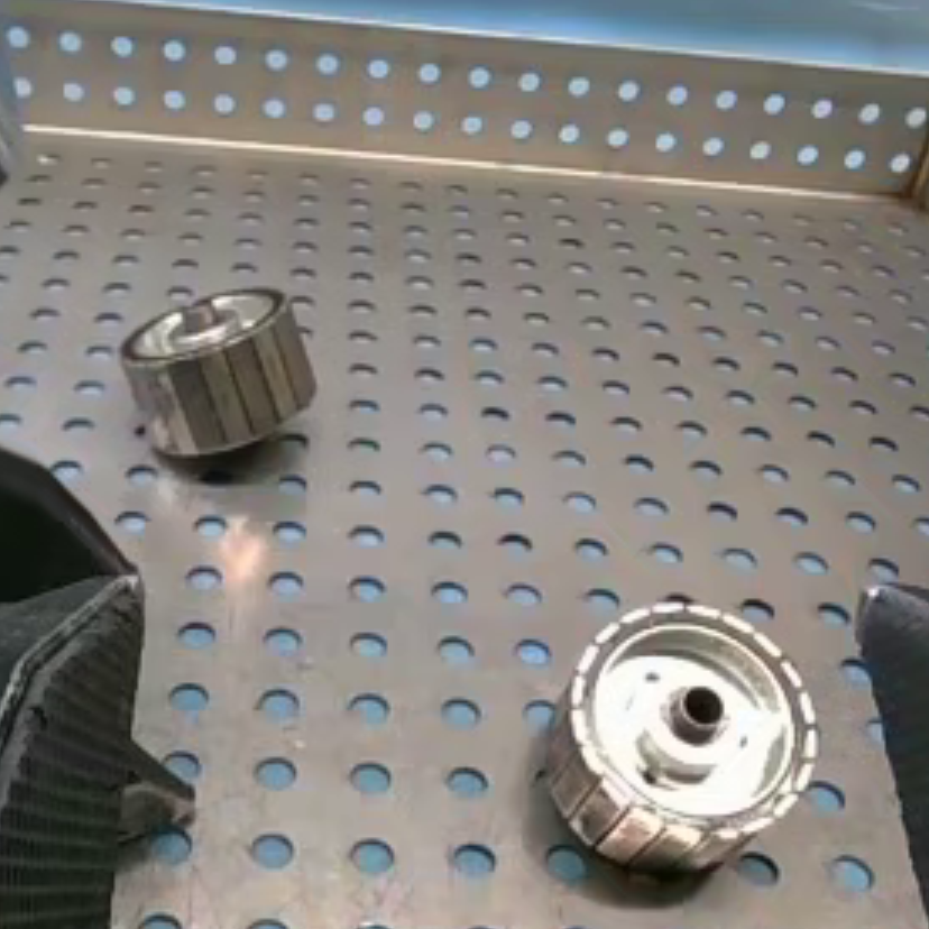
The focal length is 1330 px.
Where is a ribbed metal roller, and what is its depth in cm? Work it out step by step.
Pixel: (220, 375)
Edges: (135, 400), (301, 345)
Size in the image = sqrt((301 - 135)^2 + (400 - 345)^2) = 175 px
True size: about 3.4 cm
Depth = focal length * true size / size in the image = 1330 * 3.4 / 175 = 25.8 cm
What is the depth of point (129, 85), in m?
0.391
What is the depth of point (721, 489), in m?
0.275
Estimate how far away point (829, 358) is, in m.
0.325
